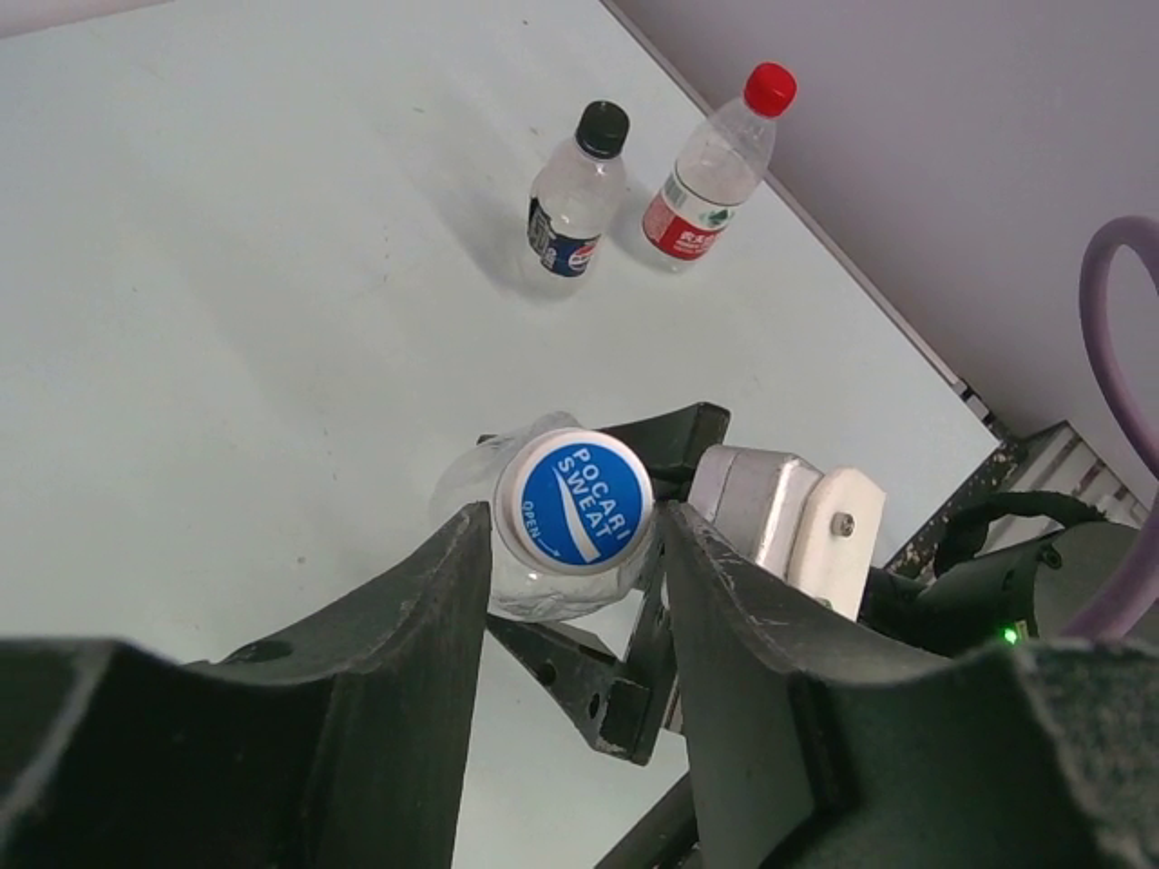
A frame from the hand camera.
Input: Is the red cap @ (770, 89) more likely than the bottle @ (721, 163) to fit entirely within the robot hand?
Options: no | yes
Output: yes
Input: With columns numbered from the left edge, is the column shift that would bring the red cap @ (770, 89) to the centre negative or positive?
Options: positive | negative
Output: negative
